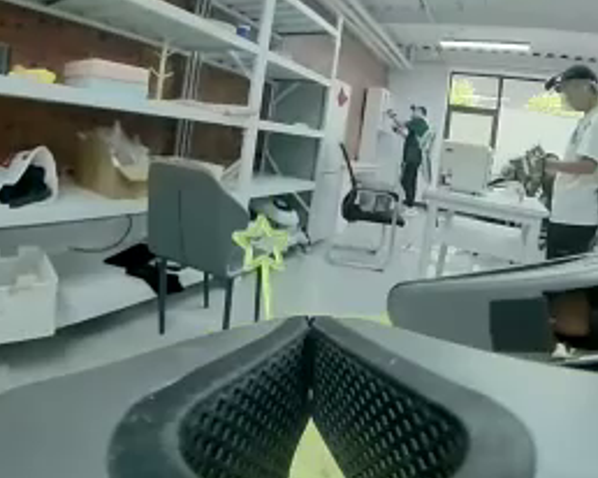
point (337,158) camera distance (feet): 13.7
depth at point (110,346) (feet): 6.5
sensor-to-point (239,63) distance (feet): 8.3
